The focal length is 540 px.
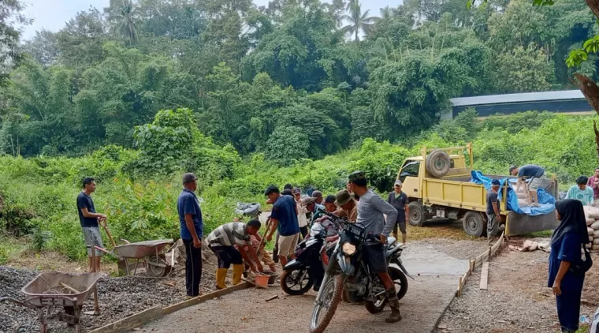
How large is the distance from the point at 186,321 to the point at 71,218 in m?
8.12

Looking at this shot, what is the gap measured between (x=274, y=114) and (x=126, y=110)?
34.0ft

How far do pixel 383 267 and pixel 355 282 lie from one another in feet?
1.24

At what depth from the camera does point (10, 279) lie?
7277 millimetres

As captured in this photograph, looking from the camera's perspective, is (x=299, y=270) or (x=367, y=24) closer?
(x=299, y=270)

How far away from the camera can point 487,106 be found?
38188 mm

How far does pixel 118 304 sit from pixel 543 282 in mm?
6197

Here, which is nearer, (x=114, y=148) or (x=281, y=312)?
(x=281, y=312)

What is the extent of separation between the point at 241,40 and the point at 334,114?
537 inches

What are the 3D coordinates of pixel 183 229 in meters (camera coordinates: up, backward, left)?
(-0.82, -7.03, 1.52)

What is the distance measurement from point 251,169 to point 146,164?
688 centimetres

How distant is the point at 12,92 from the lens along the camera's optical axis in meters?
37.8

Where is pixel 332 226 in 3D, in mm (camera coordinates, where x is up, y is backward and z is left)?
(-769, -6938, -423)

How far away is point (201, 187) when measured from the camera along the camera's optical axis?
21.4 m

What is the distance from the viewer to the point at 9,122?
36.8 metres

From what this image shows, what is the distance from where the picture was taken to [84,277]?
5.94 meters

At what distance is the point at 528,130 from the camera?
31.2m

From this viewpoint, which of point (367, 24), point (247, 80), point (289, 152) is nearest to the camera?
point (289, 152)

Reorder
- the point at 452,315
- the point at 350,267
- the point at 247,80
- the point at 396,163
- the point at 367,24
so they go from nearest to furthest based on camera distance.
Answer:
1. the point at 350,267
2. the point at 452,315
3. the point at 396,163
4. the point at 247,80
5. the point at 367,24

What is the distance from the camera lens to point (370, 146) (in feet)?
89.1

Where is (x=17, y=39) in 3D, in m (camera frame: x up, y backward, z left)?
(4.15, -17.50, 9.19)

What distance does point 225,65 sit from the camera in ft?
143

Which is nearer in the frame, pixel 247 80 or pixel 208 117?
pixel 208 117
